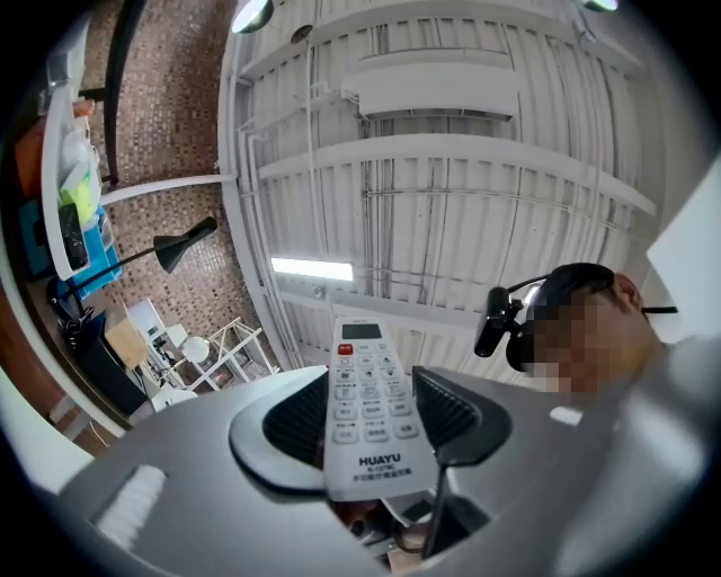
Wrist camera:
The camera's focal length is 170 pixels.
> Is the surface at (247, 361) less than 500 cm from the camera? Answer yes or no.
yes
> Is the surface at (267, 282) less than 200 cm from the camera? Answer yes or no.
no
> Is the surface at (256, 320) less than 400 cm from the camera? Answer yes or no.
yes
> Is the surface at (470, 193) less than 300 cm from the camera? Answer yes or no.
yes
